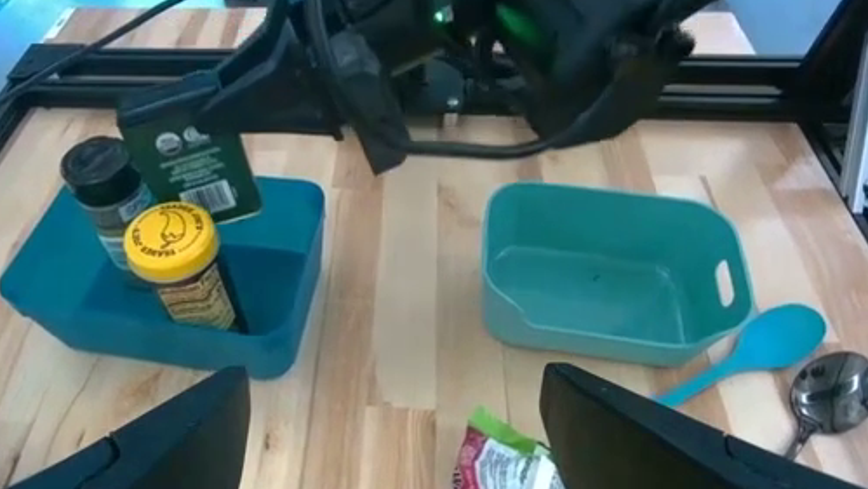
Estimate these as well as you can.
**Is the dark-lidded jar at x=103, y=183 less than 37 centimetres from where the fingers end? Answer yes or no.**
yes

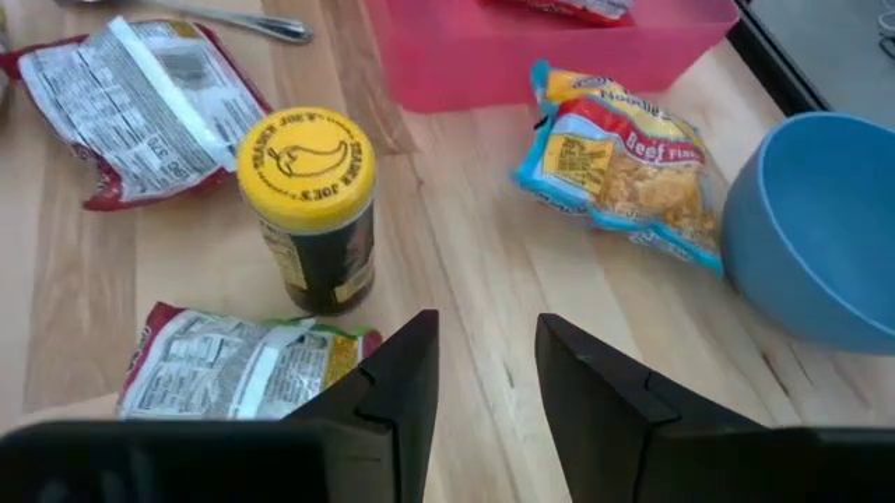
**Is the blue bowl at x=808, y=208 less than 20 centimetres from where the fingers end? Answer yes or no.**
no

